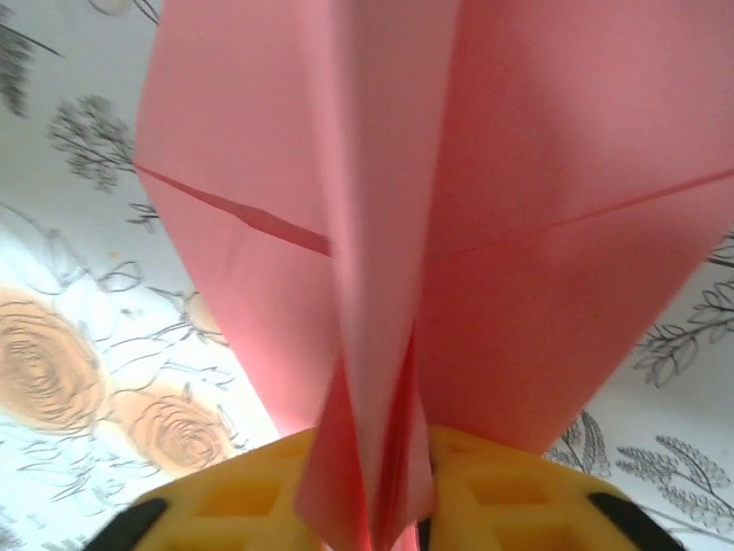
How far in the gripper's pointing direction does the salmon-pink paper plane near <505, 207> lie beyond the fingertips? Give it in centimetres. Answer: 0.9 centimetres forward.
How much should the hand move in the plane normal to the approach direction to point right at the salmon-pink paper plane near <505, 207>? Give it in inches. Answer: Go 0.9 inches right and 1.9 inches up.
